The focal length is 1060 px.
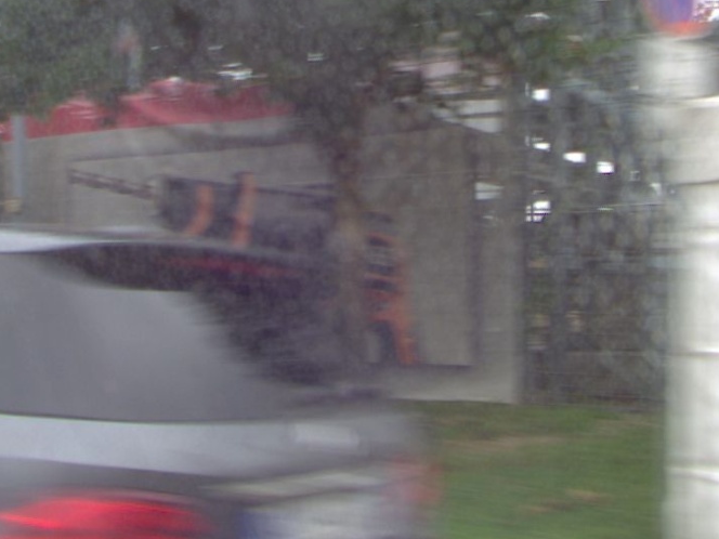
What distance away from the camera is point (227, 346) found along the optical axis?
3629mm

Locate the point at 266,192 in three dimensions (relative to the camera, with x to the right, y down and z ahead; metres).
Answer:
(-1.14, -0.91, 12.96)

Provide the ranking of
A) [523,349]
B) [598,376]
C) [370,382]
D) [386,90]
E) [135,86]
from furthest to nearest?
1. [523,349]
2. [598,376]
3. [386,90]
4. [135,86]
5. [370,382]

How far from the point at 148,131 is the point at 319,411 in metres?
11.8

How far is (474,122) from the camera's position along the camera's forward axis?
1161cm

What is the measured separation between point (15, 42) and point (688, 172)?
5.50 metres

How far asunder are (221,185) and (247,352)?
1004 centimetres

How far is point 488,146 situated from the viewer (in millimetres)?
11548

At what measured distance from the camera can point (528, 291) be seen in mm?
11304

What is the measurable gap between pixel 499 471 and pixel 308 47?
3387 mm

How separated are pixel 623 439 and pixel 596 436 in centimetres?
48

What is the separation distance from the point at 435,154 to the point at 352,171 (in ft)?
7.34

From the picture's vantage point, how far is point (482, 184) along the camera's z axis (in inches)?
456

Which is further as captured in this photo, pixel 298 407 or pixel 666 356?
pixel 666 356

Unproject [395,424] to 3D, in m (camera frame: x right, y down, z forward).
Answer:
(0.10, 0.43, 3.06)

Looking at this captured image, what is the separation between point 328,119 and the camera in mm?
8458

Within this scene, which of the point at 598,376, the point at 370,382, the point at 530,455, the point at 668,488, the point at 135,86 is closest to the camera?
the point at 370,382

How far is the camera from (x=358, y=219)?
9.87m

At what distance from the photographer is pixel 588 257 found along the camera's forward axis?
1367cm

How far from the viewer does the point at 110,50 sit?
808 centimetres

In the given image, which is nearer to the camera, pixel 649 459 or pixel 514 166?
pixel 649 459

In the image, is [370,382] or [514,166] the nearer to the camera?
[370,382]

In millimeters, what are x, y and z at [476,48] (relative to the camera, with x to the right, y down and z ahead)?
(1007, -1837, 9273)
